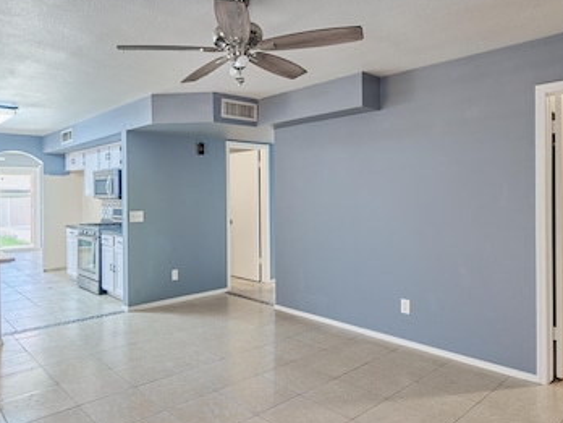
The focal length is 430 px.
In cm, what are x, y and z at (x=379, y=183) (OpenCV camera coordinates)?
(88, -27, 420)

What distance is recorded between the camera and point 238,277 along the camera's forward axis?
23.0ft

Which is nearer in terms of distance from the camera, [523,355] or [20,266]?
[523,355]

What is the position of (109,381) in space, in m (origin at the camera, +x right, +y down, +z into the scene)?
(-1.30, 1.26, 3.14)

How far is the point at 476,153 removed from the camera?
364cm

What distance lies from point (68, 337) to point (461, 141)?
13.0ft

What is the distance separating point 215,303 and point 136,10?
12.7 feet

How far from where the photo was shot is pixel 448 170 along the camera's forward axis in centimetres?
378

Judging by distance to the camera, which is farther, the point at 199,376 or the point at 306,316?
the point at 306,316

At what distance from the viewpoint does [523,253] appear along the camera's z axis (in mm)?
3462

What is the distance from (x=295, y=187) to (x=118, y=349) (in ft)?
8.11

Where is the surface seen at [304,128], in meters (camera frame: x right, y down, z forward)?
(0.23, -0.92, 4.80)

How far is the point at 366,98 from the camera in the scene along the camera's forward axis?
398cm

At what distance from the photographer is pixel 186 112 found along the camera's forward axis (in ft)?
14.8

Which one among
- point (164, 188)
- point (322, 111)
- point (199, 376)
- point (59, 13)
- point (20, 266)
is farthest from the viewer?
point (20, 266)

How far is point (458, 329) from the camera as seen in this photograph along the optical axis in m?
3.80

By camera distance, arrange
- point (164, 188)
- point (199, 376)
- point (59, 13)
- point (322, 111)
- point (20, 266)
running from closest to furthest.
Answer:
point (59, 13) < point (199, 376) < point (322, 111) < point (164, 188) < point (20, 266)

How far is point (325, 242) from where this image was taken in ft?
15.3

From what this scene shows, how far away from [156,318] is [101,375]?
155 cm

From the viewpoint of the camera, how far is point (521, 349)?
11.5ft

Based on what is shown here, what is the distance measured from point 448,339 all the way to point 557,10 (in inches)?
98.9

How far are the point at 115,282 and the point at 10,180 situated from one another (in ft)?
20.5

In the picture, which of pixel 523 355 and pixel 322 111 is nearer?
pixel 523 355
